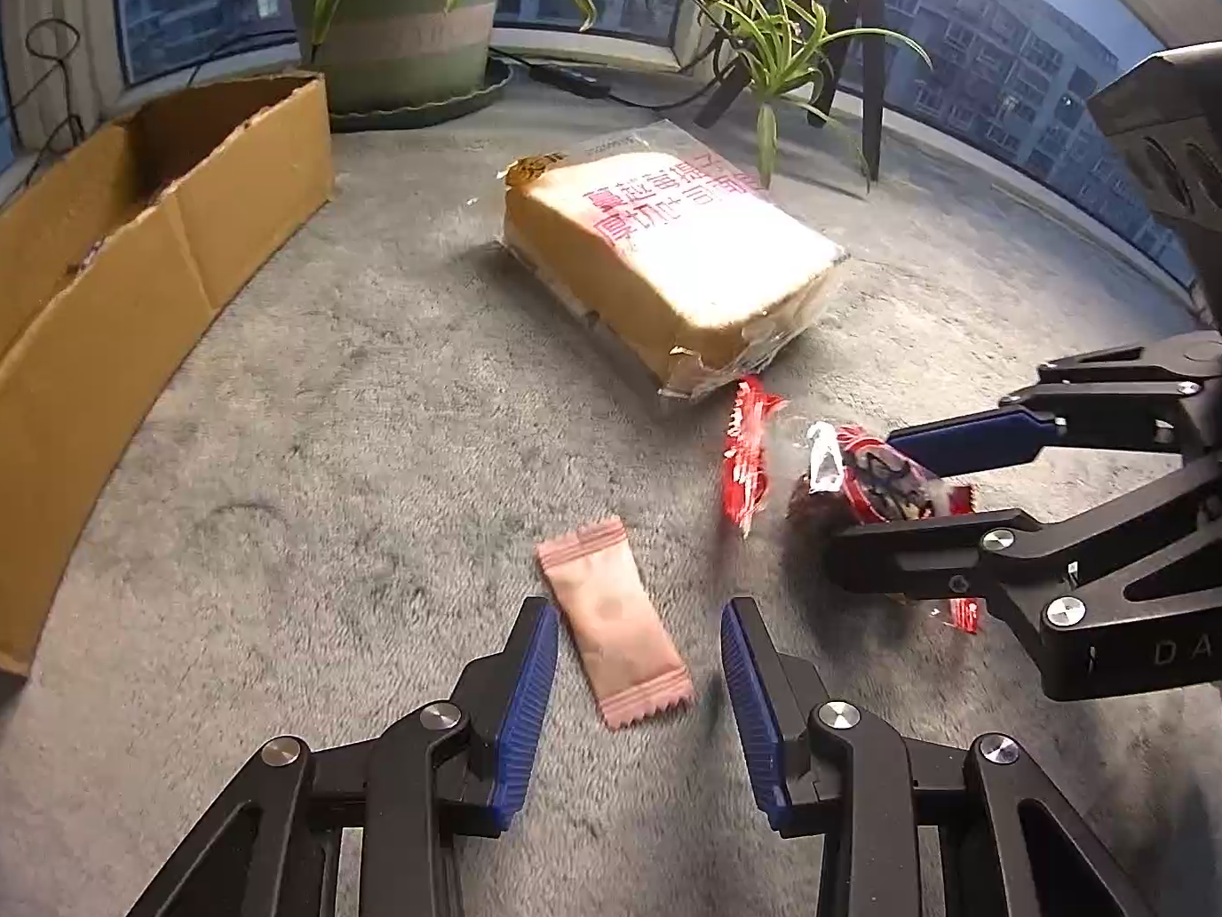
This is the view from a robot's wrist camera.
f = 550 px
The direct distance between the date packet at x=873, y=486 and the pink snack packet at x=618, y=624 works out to 7.5 cm.
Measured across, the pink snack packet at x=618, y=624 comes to 2.1 cm.
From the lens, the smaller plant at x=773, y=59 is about 23.9 cm away.
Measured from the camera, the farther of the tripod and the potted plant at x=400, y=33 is the tripod.
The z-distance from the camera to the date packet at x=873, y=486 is 13.7 cm.
